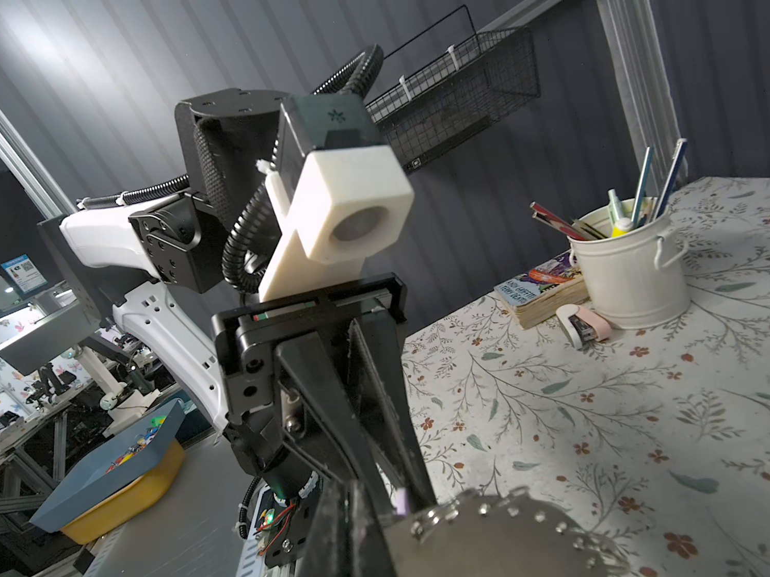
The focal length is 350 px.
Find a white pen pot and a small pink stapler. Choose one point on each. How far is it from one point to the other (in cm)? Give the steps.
White pen pot: pixel (632, 269), depth: about 37.5 cm
Small pink stapler: pixel (584, 327), depth: about 42.3 cm
Gap in the image plane: about 6.5 cm
Depth gap = 42.3 - 37.5 = 4.8 cm
Straight-line distance = sqrt(gap in the image plane^2 + depth gap^2) = sqrt(6.5^2 + 4.8^2) = 8.1 cm
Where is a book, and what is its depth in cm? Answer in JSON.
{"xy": [550, 286], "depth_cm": 51.1}
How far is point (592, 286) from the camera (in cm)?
42.3
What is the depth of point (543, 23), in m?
0.59
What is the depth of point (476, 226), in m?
0.70
